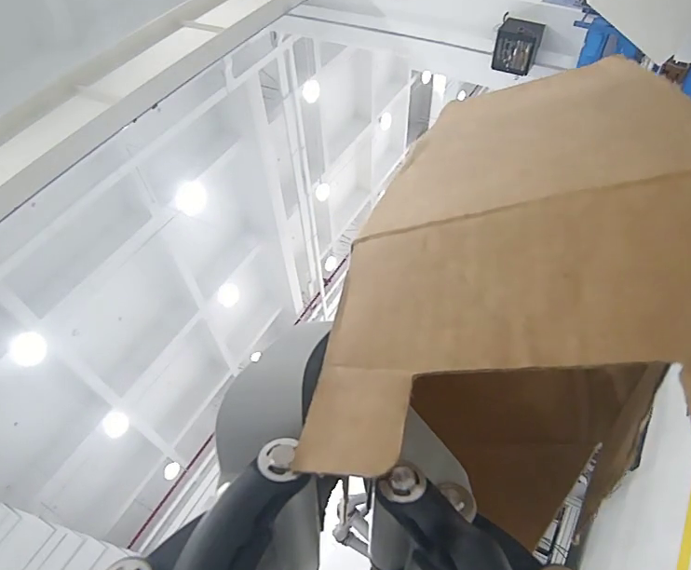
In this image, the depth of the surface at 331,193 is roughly eight hundred thirty-one centimetres.
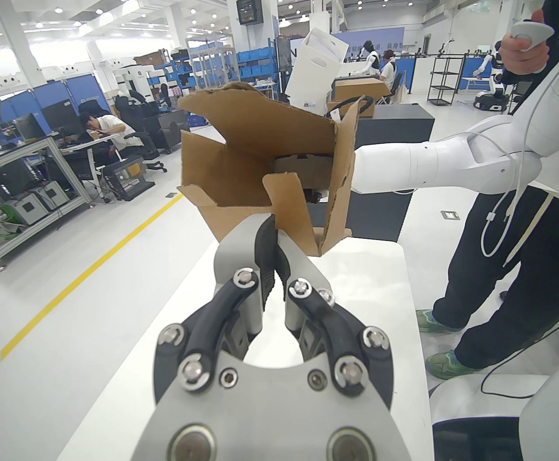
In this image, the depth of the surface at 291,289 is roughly nine centimetres.
